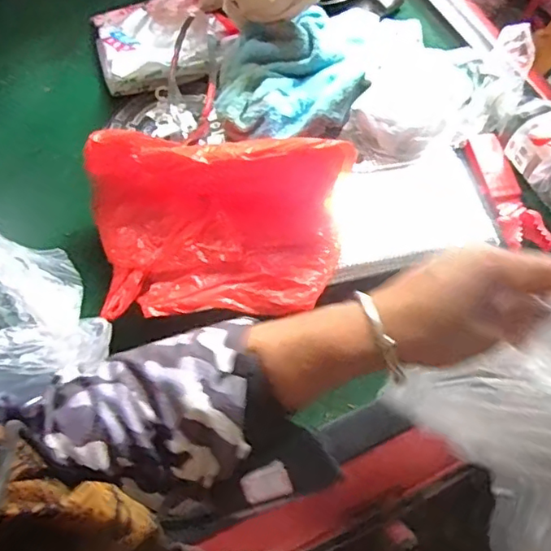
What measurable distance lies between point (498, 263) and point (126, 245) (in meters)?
0.405

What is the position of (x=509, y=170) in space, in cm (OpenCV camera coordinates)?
(26.5, -11.9, 65.4)

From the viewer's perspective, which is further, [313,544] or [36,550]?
[313,544]

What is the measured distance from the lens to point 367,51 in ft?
2.178

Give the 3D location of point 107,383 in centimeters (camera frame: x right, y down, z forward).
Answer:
(-8.9, 5.7, 30.6)

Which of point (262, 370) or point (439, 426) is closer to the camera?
point (262, 370)

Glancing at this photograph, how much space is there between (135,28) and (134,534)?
670 mm

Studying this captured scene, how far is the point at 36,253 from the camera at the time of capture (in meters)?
0.551

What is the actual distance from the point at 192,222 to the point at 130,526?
0.359 meters

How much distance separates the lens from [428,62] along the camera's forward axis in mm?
684

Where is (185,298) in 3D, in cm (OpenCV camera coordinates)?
(-8.7, 2.2, 55.8)

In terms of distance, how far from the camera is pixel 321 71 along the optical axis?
0.657 m

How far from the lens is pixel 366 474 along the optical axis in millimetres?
537

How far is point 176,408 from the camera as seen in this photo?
0.295 meters

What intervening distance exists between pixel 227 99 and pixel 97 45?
225 mm

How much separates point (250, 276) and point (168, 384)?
0.897 ft

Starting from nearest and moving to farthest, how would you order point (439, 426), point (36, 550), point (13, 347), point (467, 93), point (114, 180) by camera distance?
point (36, 550) → point (439, 426) → point (13, 347) → point (114, 180) → point (467, 93)

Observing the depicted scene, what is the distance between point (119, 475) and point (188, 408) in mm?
49

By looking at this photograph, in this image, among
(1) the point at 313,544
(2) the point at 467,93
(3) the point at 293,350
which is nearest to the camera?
(3) the point at 293,350

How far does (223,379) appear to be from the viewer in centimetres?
29.9

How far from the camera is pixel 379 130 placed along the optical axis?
0.634 m

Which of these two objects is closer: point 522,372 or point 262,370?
point 262,370

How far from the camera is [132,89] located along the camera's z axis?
28.68 inches
